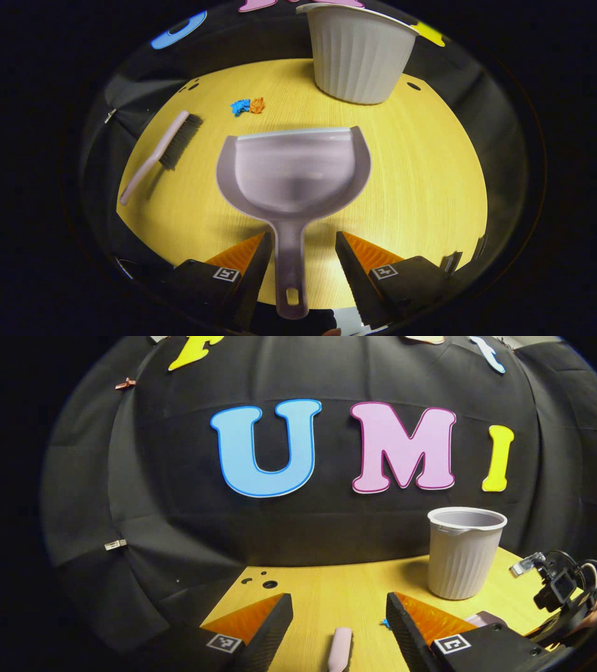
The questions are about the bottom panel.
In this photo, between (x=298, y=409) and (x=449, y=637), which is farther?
(x=298, y=409)

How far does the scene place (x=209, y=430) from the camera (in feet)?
1.923

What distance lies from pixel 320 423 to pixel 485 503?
750 mm

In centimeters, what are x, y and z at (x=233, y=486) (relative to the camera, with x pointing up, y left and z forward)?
(6.1, 21.0, 61.8)

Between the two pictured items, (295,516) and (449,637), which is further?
(295,516)

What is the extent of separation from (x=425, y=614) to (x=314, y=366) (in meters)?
0.737

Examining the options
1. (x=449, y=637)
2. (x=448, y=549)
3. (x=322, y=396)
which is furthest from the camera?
(x=322, y=396)

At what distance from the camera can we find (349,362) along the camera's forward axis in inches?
19.99

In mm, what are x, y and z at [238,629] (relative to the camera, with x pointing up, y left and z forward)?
(-82, 41, 94)

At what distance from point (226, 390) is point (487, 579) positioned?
45.21 inches

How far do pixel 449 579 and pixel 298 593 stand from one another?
1.487 feet

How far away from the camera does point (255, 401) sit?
56.1 cm

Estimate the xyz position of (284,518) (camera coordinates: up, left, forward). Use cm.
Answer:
(-5.5, 4.8, 66.0)

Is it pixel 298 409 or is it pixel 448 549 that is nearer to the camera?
pixel 448 549

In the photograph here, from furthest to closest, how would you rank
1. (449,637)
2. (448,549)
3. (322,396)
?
(322,396)
(448,549)
(449,637)

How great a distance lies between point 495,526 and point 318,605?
535 millimetres

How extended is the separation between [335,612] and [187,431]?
2.593 feet

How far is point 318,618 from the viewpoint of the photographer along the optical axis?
449mm

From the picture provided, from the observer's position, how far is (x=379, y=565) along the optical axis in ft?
2.303

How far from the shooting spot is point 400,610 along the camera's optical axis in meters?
0.103

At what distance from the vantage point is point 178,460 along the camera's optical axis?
0.607 m

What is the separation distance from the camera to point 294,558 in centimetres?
71.2

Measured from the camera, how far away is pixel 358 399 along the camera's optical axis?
54.1 centimetres
